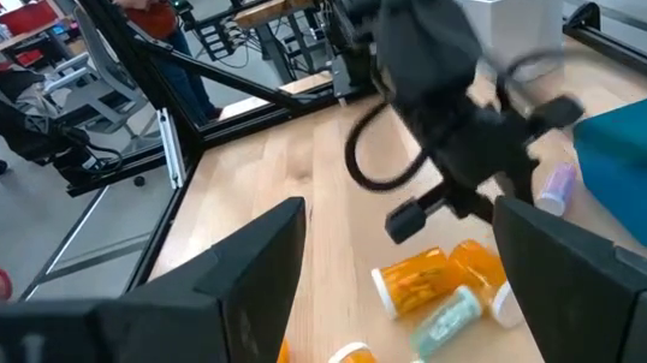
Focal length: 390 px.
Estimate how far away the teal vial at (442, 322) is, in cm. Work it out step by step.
Physical size ≈ 2.5 cm
Edges: (433, 313), (454, 335)
Apparent size = sqrt((454 - 433)^2 + (335 - 313)^2) = 30 px
Depth = focal length * physical size / apparent size = 390 * 2.5 / 30 = 32.5 cm
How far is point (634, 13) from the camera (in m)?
2.539
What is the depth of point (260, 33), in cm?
222.4
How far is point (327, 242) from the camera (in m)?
0.458
